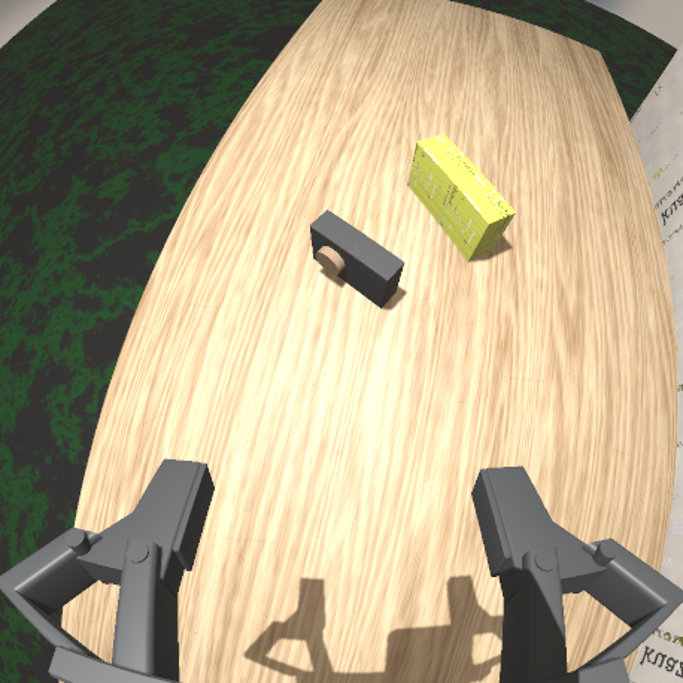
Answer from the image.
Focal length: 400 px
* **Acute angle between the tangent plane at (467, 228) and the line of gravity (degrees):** 0°
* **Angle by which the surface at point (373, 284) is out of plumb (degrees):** 0°
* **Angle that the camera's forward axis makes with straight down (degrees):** 19°
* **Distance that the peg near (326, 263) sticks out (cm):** 0.8 cm
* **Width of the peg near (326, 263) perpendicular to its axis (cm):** 2.5 cm
